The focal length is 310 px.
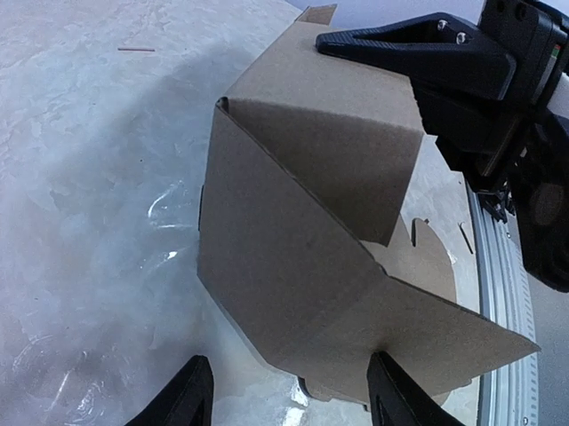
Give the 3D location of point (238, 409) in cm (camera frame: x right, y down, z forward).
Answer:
(-2.4, 9.9, 13.6)

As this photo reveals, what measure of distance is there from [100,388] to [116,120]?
17.0cm

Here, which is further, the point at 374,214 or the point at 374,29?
the point at 374,29

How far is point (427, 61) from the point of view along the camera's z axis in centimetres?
10.1

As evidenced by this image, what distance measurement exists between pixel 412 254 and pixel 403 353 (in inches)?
7.49

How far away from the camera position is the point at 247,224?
10.0cm

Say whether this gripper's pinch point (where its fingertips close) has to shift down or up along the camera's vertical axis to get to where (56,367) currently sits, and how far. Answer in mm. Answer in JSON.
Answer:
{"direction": "down", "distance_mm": 20}

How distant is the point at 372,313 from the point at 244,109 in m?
0.067

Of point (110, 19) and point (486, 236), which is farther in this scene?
point (486, 236)

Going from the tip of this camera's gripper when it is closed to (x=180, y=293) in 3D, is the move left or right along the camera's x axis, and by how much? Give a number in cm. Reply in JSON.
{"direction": "left", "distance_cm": 5.6}

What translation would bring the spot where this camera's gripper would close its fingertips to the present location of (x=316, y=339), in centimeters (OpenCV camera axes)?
(0.9, -0.9, 0.4)

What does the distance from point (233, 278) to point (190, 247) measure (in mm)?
61

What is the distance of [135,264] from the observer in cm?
15.1

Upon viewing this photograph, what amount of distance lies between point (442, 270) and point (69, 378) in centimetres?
30.2

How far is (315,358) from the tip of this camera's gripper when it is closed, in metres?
0.019

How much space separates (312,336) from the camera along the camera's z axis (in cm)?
9.9

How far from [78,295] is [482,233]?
43.7 centimetres

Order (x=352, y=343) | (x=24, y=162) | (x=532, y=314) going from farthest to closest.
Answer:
(x=532, y=314), (x=24, y=162), (x=352, y=343)

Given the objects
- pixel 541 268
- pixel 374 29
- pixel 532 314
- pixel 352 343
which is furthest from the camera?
pixel 532 314

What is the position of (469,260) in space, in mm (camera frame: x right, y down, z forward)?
(210, 53, 313)

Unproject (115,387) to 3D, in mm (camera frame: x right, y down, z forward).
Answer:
(-79, 80, 115)

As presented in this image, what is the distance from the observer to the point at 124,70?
0.219 m

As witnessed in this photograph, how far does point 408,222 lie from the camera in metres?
0.289

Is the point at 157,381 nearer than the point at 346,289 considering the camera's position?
No

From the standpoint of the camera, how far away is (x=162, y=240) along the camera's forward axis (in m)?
0.166

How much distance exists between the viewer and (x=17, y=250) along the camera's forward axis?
0.120 meters

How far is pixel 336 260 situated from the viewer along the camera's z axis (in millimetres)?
79
